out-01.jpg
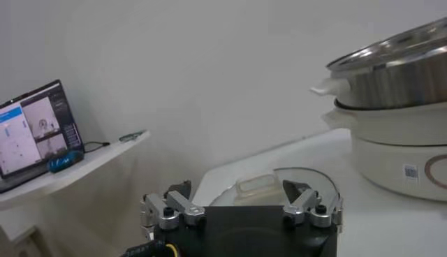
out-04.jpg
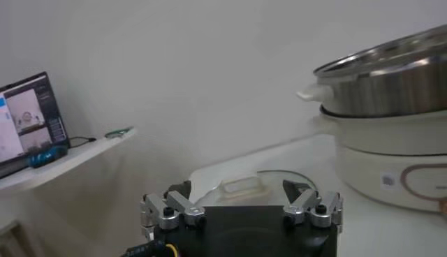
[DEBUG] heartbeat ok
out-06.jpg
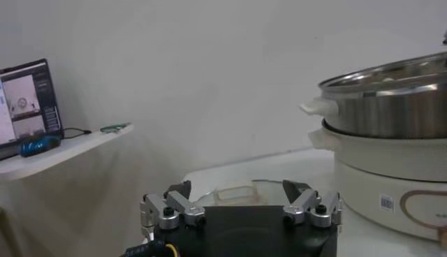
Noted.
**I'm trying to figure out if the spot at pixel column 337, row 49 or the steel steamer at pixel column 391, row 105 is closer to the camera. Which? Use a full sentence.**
Between the spot at pixel column 337, row 49 and the steel steamer at pixel column 391, row 105, the one closer to the camera is the steel steamer at pixel column 391, row 105.

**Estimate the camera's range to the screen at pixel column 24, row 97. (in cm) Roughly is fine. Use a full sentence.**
The range from the camera to the screen at pixel column 24, row 97 is 73 centimetres.

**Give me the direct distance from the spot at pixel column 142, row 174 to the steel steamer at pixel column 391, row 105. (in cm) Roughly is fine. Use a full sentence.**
The spot at pixel column 142, row 174 and the steel steamer at pixel column 391, row 105 sit about 78 centimetres from each other.

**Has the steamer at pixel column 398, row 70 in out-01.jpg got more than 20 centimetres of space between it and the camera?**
Yes

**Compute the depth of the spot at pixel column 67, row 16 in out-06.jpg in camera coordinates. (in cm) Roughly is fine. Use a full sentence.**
Judging by eye, the spot at pixel column 67, row 16 in out-06.jpg is 75 centimetres from the camera.

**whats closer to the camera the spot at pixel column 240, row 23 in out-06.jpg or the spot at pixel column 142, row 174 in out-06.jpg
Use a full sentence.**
Comparing the spot at pixel column 240, row 23 in out-06.jpg with the spot at pixel column 142, row 174 in out-06.jpg, the nearer to the camera is the spot at pixel column 240, row 23 in out-06.jpg.

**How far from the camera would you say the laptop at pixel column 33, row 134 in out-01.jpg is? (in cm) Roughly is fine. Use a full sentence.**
The estimated depth of the laptop at pixel column 33, row 134 in out-01.jpg from the camera is 77 centimetres.

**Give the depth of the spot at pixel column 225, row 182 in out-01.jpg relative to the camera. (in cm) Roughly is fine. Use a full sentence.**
Relative to the camera, the spot at pixel column 225, row 182 in out-01.jpg sits at a depth of 65 centimetres.

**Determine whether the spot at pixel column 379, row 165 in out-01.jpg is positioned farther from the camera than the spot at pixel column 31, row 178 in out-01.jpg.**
No

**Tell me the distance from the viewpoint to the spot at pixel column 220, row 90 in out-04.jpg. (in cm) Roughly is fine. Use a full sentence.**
The range from the camera to the spot at pixel column 220, row 90 in out-04.jpg is 74 centimetres.

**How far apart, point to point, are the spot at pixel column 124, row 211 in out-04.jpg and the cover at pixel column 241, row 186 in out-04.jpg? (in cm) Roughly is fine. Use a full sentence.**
Measured point to point, the spot at pixel column 124, row 211 in out-04.jpg and the cover at pixel column 241, row 186 in out-04.jpg are 66 centimetres apart.

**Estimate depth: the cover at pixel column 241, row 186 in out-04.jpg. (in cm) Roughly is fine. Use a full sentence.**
The photo places the cover at pixel column 241, row 186 in out-04.jpg at a depth of 46 centimetres.

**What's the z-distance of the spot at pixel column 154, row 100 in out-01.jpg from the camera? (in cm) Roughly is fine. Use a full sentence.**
The estimated depth of the spot at pixel column 154, row 100 in out-01.jpg from the camera is 79 centimetres.

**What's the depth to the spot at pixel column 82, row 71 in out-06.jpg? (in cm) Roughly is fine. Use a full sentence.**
The spot at pixel column 82, row 71 in out-06.jpg is at a depth of 78 centimetres.

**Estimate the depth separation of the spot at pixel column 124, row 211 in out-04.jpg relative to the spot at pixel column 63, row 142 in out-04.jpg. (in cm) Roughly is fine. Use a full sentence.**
The range offset of the spot at pixel column 124, row 211 in out-04.jpg beyond the spot at pixel column 63, row 142 in out-04.jpg is 18 centimetres.

